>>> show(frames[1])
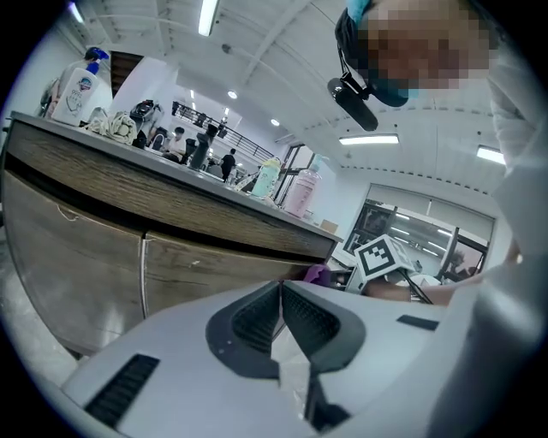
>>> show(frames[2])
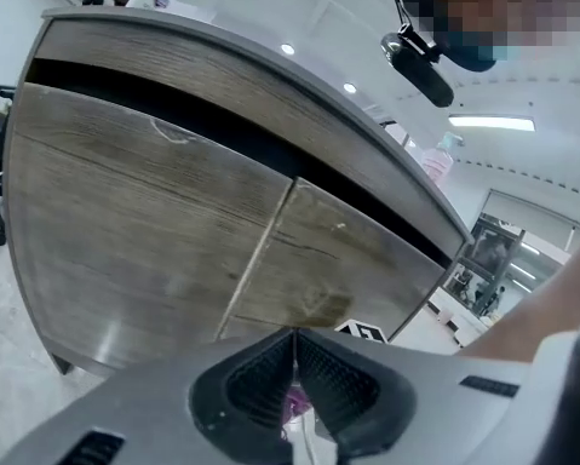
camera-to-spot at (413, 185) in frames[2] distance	21.1 cm
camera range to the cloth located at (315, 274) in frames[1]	28.4 cm
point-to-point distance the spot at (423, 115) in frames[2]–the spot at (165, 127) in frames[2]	385.7 cm
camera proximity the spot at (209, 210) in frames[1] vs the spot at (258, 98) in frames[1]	the spot at (209, 210) in frames[1]
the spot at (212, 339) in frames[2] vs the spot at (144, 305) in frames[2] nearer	the spot at (144, 305) in frames[2]
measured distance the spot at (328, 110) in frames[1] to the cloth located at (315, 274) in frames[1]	297.6 cm
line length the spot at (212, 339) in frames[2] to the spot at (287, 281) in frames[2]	15.2 cm
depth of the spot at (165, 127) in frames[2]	13.3 cm
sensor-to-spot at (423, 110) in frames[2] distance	234.5 cm
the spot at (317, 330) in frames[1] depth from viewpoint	6.4 cm
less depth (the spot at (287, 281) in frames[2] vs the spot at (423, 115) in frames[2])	the spot at (287, 281) in frames[2]
